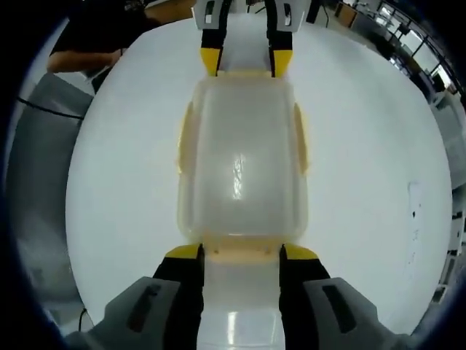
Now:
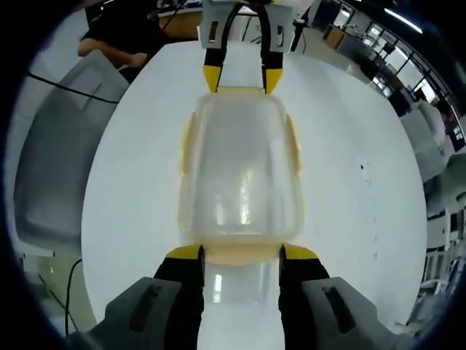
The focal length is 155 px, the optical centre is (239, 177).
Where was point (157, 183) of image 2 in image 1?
[127, 273]
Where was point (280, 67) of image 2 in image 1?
moved
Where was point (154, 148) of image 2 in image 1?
[112, 219]
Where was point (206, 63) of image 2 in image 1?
moved
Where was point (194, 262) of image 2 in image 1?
on the gripper
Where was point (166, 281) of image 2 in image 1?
on the gripper
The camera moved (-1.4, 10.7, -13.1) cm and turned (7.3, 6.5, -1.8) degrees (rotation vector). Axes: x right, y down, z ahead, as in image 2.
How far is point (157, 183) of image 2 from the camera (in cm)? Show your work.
Match in image 1: (127, 273)
Lens distortion: too large to triangulate
Depth by eye ≈ 21.5 cm
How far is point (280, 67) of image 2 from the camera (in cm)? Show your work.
Match in image 1: it moved, so can't triangulate
Depth by eye ≈ 14.3 cm
